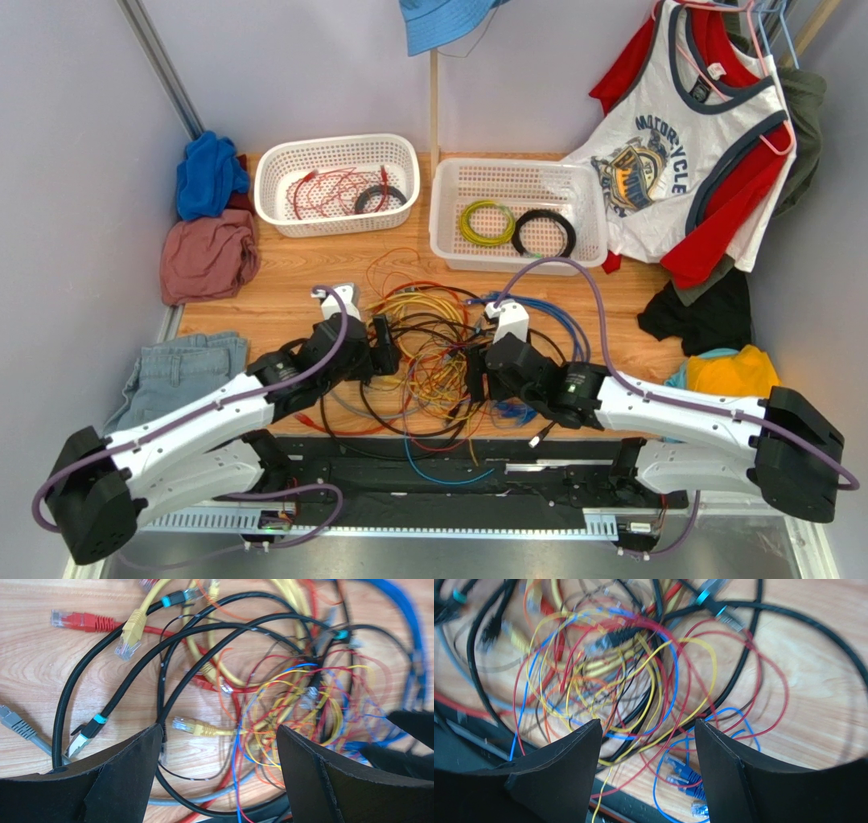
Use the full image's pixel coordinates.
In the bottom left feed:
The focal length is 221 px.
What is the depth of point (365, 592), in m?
0.304
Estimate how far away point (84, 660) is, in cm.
17.5
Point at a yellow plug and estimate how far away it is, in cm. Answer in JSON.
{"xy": [196, 726], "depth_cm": 21.6}
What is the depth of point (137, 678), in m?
0.203
